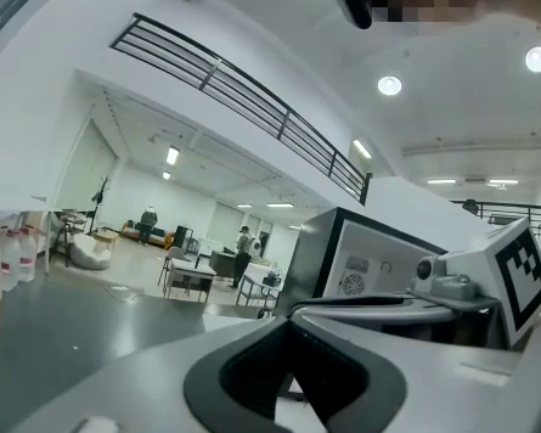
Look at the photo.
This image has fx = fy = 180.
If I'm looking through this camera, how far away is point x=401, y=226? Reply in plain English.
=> The depth is 3.65 meters.
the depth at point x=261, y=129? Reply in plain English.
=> The camera is 2.87 meters from point x=261, y=129.
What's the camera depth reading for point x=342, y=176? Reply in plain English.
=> It's roughly 4.47 meters from the lens.
